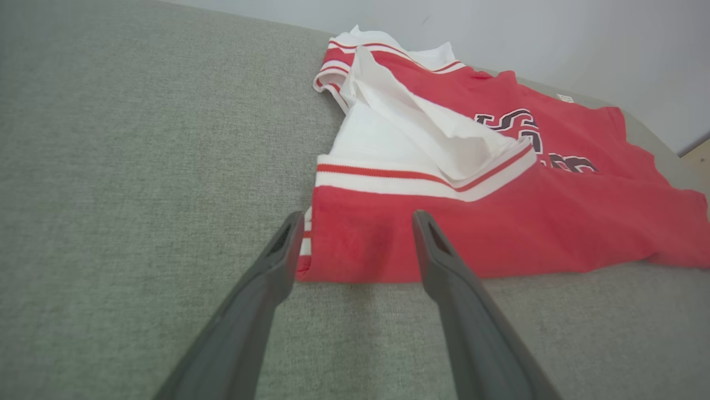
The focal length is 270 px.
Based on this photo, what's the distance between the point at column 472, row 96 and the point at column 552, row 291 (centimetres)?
Roughly 19.3 centimetres.
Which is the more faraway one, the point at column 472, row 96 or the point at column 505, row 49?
The point at column 505, row 49.
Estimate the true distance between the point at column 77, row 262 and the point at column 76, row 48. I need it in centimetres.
Roughly 17.3 centimetres.
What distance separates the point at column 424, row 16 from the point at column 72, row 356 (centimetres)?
Roughly 58.1 centimetres.
